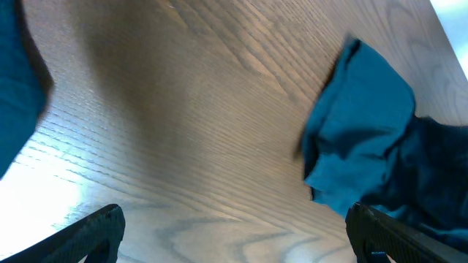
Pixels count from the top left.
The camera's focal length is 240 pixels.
hand lateral shift for the cloth located at <385, 158> ... right 11.1 inches
the cloth located at <385, 158> forward offset from the jaw tips along the approach axis ... 12.1 inches
